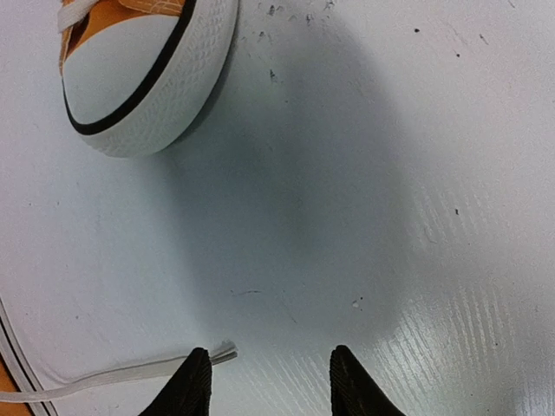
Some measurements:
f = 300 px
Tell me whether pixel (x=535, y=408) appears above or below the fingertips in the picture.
below
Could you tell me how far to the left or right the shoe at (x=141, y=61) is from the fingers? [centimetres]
left by 4.7
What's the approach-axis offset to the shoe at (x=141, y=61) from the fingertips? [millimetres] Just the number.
40
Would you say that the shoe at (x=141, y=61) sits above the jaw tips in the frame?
yes
